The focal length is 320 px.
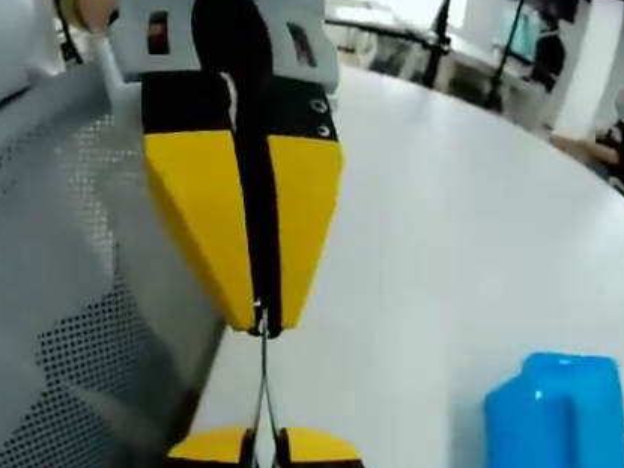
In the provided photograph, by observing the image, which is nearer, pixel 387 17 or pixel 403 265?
pixel 403 265

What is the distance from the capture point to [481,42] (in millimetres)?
2919

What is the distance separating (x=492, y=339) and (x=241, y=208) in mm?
227

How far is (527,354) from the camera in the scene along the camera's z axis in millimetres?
204

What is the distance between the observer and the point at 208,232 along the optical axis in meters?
0.07

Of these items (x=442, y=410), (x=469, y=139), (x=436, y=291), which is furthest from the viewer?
(x=469, y=139)

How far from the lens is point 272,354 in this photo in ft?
0.58

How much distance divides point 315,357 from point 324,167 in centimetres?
13.2

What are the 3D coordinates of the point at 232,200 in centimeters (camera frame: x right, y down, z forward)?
(-1.7, -0.7, 6.8)

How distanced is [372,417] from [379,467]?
0.03 m

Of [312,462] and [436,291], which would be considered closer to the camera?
[312,462]

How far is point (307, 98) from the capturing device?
0.09 meters

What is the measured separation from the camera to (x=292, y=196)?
0.252 ft

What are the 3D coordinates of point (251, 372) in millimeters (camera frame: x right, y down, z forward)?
(-33, 78, 166)

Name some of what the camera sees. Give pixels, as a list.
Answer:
- grey mesh chair [5, 382]
- tweezers [262, 388]

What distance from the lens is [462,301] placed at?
0.23 m

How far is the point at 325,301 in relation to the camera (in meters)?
0.21

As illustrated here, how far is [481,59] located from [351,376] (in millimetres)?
2154
